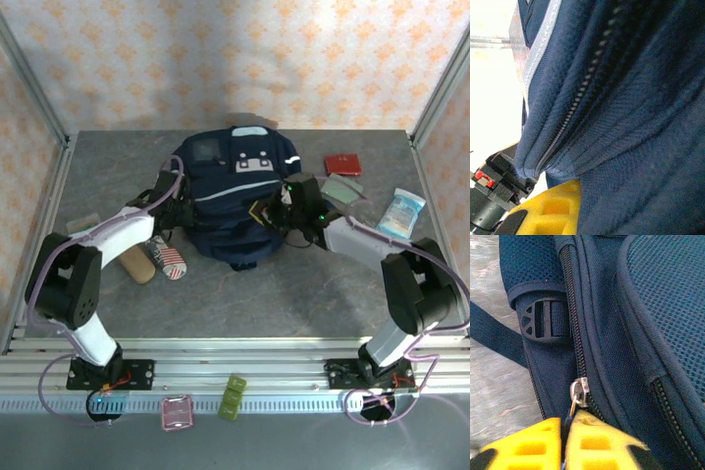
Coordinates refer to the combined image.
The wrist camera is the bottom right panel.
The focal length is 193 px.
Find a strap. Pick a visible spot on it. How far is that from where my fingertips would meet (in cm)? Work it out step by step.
Where the fingertips would meet: at (566, 424), depth ≈ 9.4 cm
Strap: at (483, 328), depth ≈ 17.2 cm
Forward = object depth − fingertip depth = 17.2 − 9.4 = 7.8 cm
Right of the fingertips ≈ -7.4 cm
Down from the fingertips ≈ -5.7 cm
Distance = √(forward² + right² + down²) = √(7.8² + (-7.4)² + (-5.7)²) = 12.2 cm
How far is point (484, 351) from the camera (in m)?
0.171
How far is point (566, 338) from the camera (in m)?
0.102
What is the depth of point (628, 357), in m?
0.091
